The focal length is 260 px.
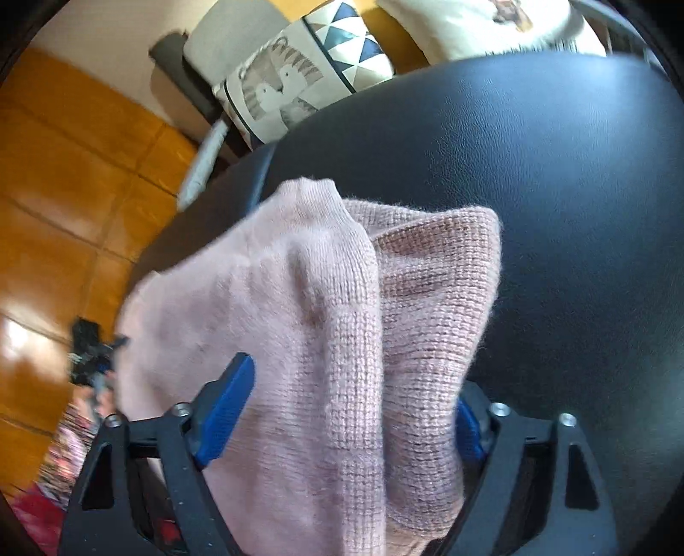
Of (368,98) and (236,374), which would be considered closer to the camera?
(236,374)

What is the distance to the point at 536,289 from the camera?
0.100 m

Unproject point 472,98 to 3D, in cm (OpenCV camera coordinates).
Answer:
(10.9, -15.1, 15.1)

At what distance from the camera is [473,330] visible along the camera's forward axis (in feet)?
0.268

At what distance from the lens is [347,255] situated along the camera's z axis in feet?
0.382

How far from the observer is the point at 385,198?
16.9 centimetres

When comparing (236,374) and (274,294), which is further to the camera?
(274,294)

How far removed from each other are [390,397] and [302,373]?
0.041 metres

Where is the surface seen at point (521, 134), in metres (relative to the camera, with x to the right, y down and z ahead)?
(0.124, -0.101, 0.121)

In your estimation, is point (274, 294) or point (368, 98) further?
point (368, 98)

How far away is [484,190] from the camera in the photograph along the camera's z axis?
13.0cm

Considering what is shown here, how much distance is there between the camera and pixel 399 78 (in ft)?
0.680

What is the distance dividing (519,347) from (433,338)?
5.4cm

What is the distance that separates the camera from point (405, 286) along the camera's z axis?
0.104 meters

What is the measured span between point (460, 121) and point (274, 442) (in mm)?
237

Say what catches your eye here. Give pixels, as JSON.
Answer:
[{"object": "black leather-look seat", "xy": [556, 171]}]

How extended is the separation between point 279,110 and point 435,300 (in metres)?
0.728

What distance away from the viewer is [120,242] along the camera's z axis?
0.804 metres
